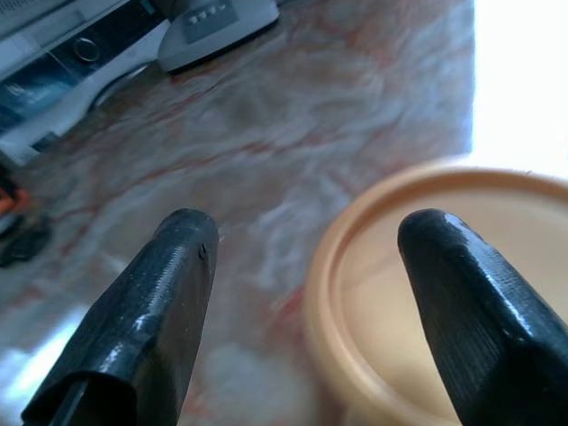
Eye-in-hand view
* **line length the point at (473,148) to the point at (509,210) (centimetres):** 12
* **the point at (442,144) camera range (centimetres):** 27
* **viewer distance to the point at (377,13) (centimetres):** 49
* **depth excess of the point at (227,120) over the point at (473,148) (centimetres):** 17
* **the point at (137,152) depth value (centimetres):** 45
